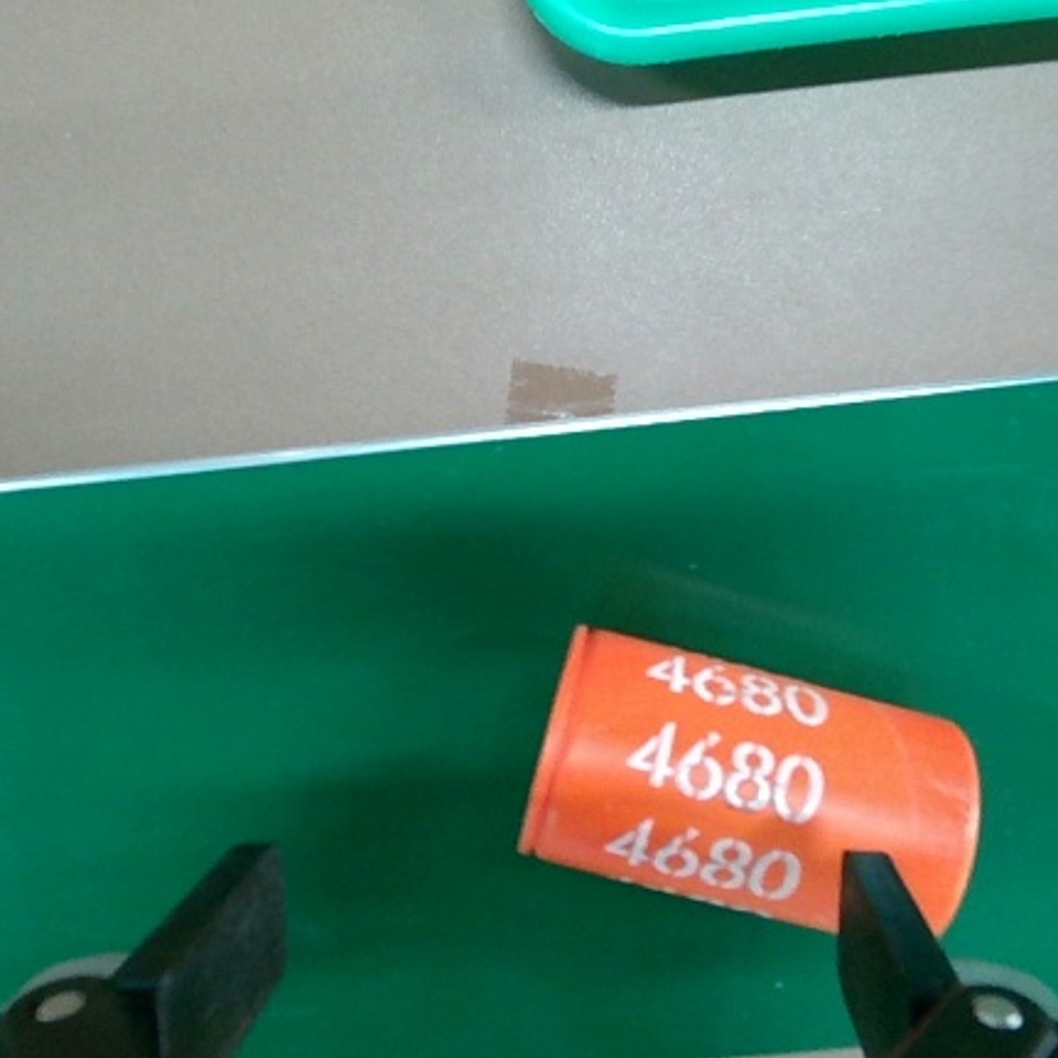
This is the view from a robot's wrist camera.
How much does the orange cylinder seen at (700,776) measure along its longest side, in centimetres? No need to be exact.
8 cm
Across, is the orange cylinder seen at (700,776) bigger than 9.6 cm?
no
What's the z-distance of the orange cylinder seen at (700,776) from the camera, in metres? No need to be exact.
0.16 m
